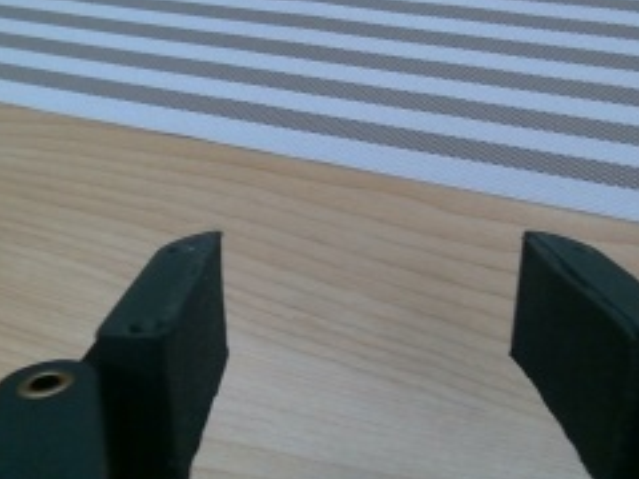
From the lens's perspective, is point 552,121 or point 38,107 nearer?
point 552,121

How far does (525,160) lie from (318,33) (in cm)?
11.8

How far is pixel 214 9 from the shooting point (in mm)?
291

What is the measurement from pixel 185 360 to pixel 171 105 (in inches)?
7.51

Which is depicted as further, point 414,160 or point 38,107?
point 38,107

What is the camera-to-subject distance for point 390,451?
0.495ft

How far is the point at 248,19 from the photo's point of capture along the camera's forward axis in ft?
0.93

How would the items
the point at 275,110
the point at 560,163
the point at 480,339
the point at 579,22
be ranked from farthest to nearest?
the point at 579,22
the point at 275,110
the point at 560,163
the point at 480,339

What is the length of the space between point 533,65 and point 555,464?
0.17 meters

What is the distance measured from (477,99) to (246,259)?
0.377 feet

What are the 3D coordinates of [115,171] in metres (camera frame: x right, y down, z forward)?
(-0.079, -0.026, 0.225)

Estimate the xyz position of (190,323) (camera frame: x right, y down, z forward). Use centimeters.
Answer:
(-1.8, 1.1, 7.9)

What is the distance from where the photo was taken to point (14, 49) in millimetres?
284

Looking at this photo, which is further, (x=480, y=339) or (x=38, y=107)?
(x=38, y=107)

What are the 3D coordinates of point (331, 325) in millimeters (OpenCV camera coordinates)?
(4, 26, 175)

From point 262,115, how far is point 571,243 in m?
0.17

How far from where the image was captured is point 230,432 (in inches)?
6.22

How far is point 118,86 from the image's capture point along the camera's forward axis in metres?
0.26

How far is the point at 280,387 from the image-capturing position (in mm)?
165

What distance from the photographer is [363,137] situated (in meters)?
0.23

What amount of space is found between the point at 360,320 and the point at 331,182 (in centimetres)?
5.8

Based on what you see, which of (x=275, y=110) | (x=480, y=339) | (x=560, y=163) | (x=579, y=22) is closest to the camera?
(x=480, y=339)

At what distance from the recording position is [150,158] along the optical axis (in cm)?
22.7
